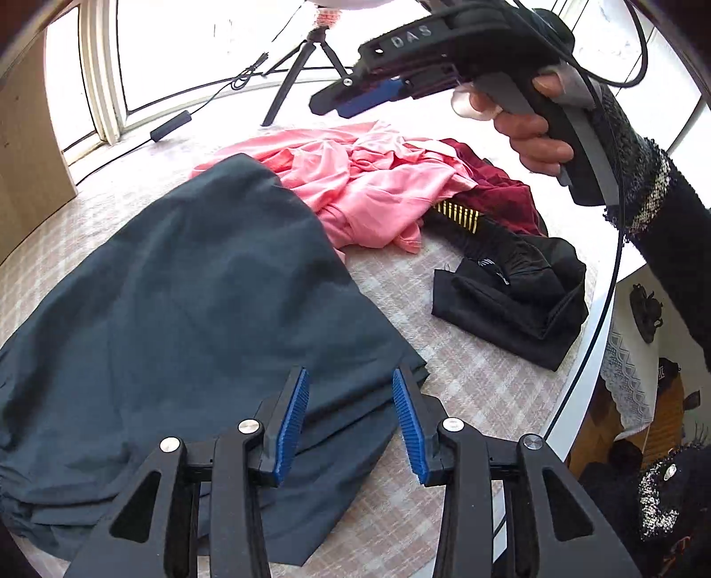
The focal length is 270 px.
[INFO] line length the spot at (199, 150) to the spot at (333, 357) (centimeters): 34.7
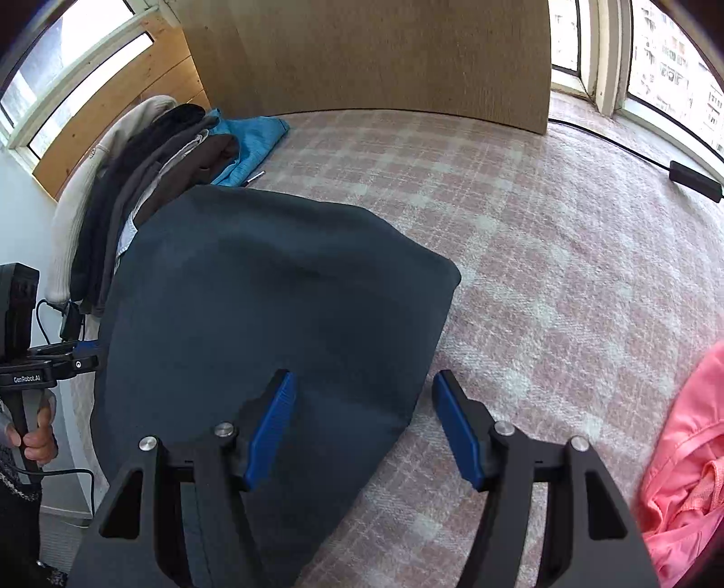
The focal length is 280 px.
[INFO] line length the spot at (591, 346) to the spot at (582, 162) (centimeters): 15.3
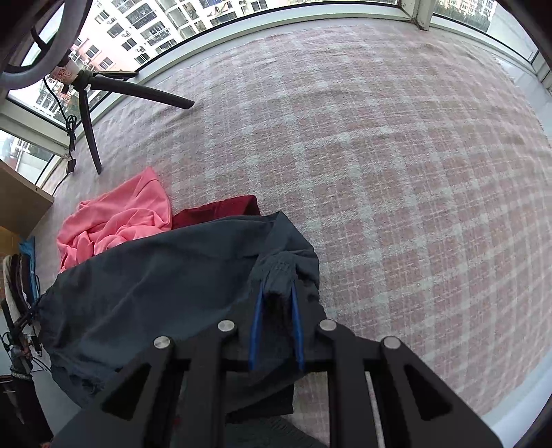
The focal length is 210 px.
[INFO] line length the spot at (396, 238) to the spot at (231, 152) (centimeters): 18.2
